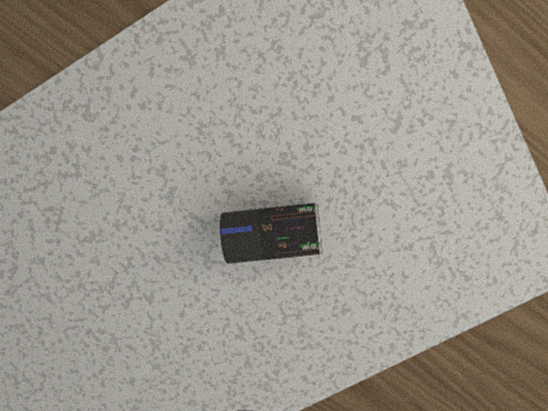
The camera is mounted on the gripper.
Depth of the point at (48, 87) from the viewer? [millimeters]
About 318 mm
Depth reading at the battery at (271, 233)? [millimeters]
About 305 mm
Estimate depth: the point at (78, 187). [millimeters]
About 335 mm
What depth does the camera see the point at (472, 150) at? [millimeters]
About 317 mm
In this image, is the point at (174, 401) over 200 mm away from the camera?
Yes
What's the length of the vector from the point at (207, 50) to the battery at (271, 233)? [millimeters]
About 116 mm
Would the point at (509, 244) be more than 160 mm from the camera in this shot?
Yes
Report the depth value at the point at (207, 50). [millimeters]
About 307 mm
